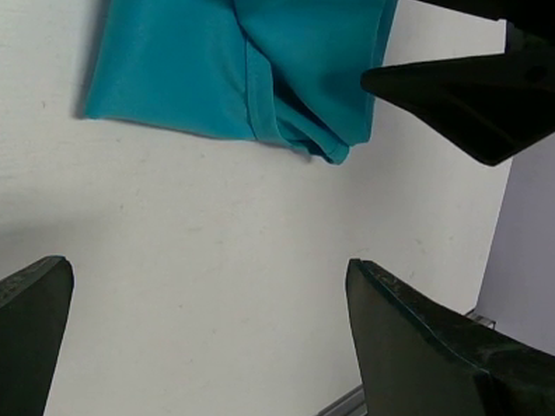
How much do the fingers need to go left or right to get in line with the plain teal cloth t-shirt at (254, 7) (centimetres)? Right: 1.7 cm.
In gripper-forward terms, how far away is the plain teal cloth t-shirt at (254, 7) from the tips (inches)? 6.1 in.
